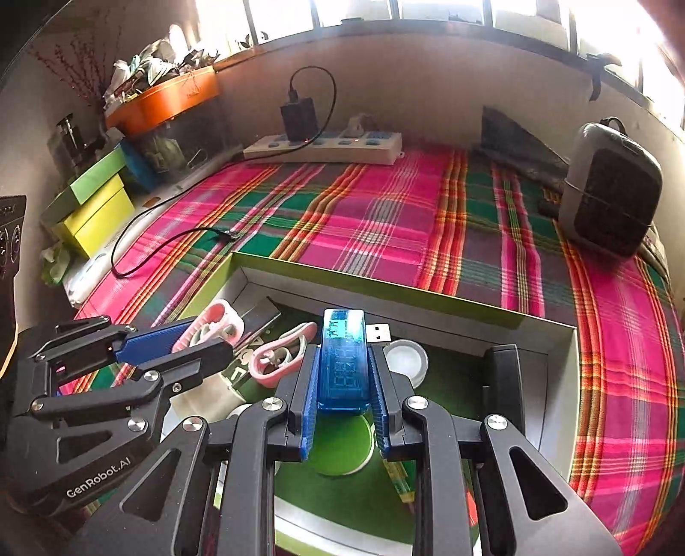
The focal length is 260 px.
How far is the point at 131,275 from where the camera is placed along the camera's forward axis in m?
0.256

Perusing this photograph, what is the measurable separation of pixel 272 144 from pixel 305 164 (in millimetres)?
75

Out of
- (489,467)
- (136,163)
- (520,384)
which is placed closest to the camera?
(489,467)

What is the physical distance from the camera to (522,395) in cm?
9.9

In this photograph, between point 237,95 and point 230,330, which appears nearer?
point 230,330

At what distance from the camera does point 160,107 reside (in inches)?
11.96

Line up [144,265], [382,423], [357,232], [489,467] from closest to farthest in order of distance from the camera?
1. [489,467]
2. [382,423]
3. [357,232]
4. [144,265]

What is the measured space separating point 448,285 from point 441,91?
319 millimetres

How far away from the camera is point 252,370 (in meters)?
0.142

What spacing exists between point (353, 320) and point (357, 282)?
0.034 m

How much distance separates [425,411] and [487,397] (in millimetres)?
62

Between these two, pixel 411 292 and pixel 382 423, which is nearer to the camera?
pixel 382 423

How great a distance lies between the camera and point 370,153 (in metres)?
0.318

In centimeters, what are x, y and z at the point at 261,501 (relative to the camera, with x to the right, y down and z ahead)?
(-1.8, 4.8, 4.3)

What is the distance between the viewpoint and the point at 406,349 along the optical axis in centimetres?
13.6

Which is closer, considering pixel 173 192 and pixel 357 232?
pixel 357 232

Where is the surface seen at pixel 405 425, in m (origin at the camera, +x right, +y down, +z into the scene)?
(0.021, 0.043, 0.074)

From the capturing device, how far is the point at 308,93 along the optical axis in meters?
0.374

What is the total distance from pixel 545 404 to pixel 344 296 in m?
0.149

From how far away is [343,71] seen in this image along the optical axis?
0.325 meters

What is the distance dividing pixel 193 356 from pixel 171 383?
1.9 centimetres

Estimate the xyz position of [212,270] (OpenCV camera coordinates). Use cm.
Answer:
(-12.1, -1.6, 22.9)

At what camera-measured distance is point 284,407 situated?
7.8cm
